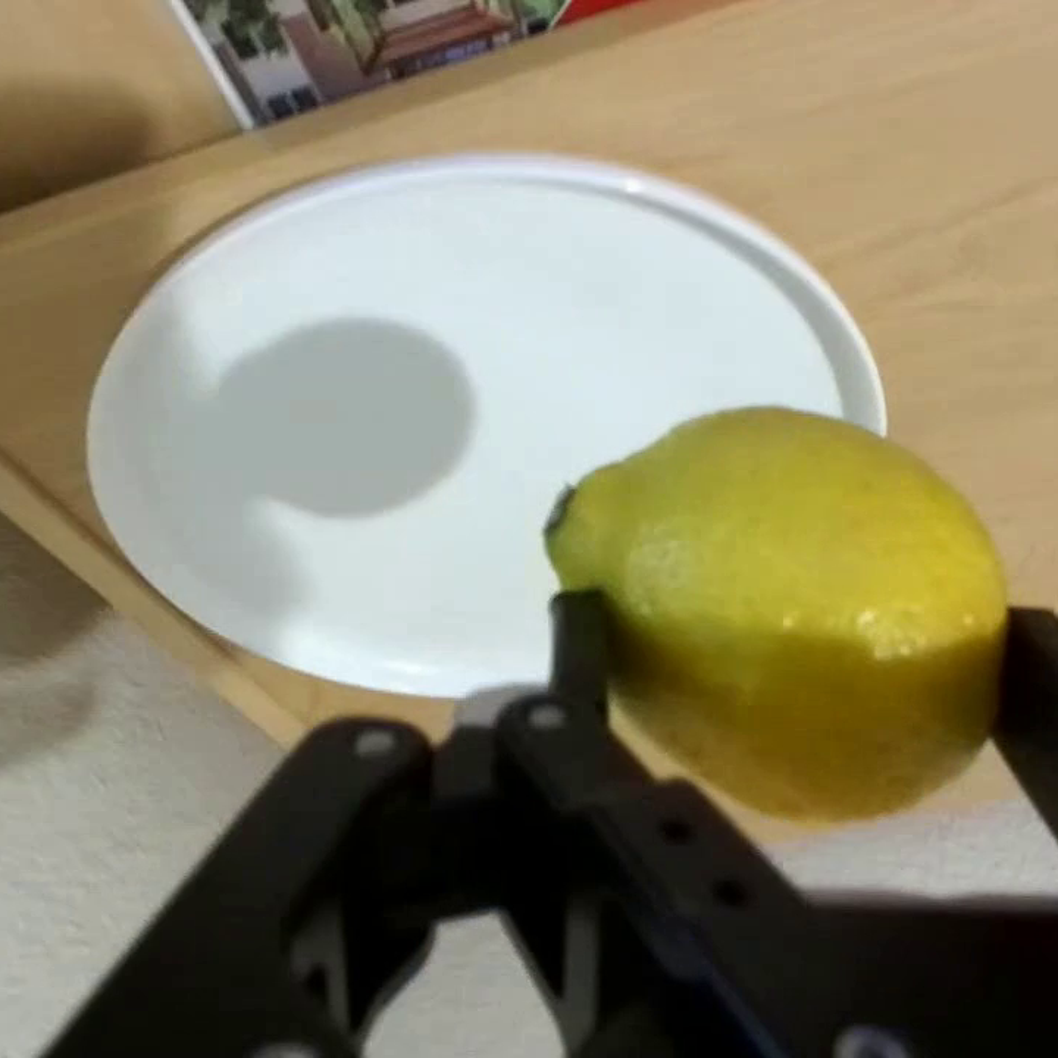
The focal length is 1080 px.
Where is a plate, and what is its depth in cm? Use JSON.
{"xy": [445, 328], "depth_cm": 32.1}
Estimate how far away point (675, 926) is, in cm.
8.3
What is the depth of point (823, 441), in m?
0.159
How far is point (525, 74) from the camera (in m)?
0.265
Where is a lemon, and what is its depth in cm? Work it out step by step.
Location: (778, 545)
Edge pixels: (707, 416), (891, 808)
Size in the image = √((891 − 707)² + (808 − 416)²) = 433 px
Actual size ≈ 6.4 cm
Distance from the camera = focal length × actual size ÷ size in the image = 1080 × 6.4 ÷ 433 = 16.0 cm
